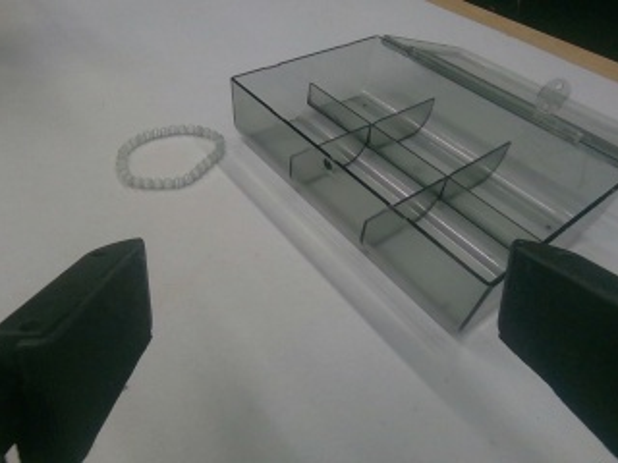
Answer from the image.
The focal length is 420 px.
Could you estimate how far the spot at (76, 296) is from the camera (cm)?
6.6 cm
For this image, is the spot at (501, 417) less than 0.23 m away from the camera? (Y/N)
Y
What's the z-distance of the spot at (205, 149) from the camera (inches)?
10.6 in
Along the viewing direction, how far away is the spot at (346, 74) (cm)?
30.5 cm
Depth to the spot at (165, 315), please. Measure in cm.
18.5 cm
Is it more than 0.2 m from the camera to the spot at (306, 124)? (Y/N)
Y
